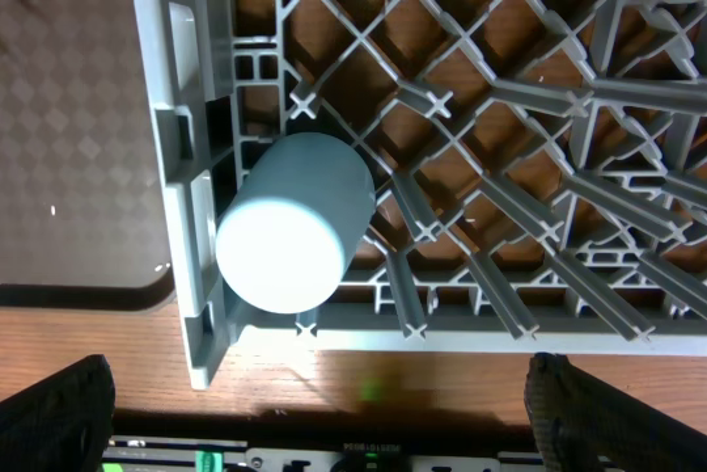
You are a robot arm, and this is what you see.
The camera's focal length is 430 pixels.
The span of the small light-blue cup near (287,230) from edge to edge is 57 millimeters.
